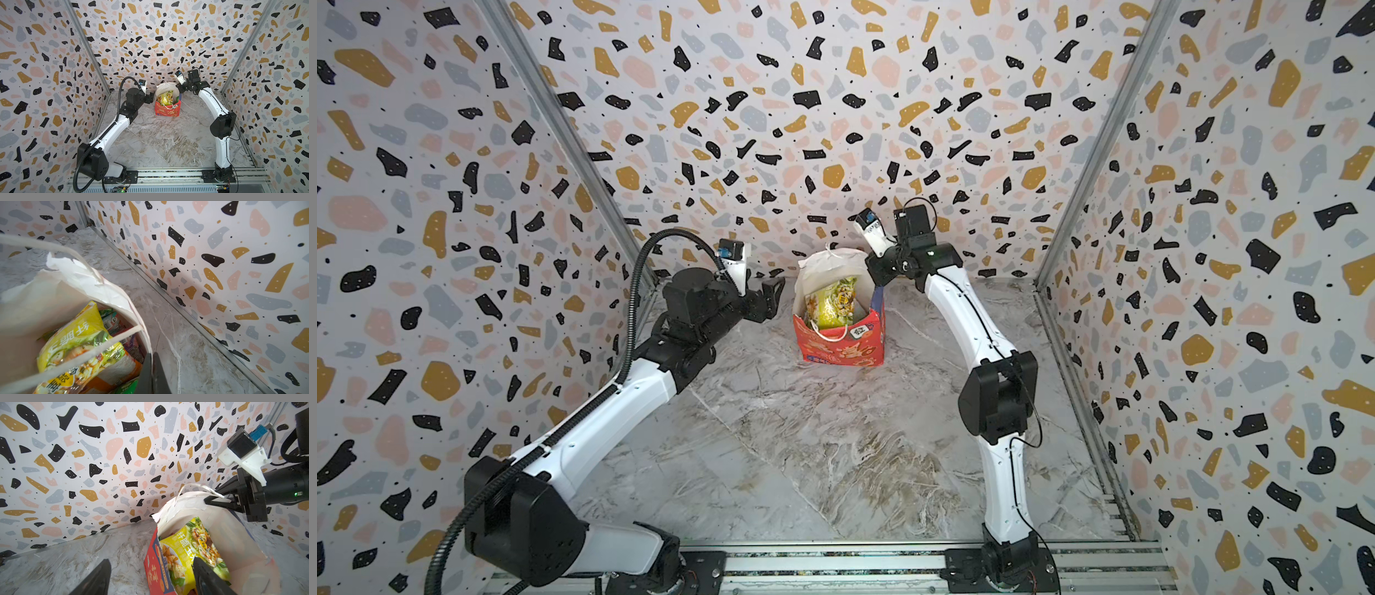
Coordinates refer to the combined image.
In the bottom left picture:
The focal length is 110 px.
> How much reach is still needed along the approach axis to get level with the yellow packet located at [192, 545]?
12.5 centimetres in the pointing direction.
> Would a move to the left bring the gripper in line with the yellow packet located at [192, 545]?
No.
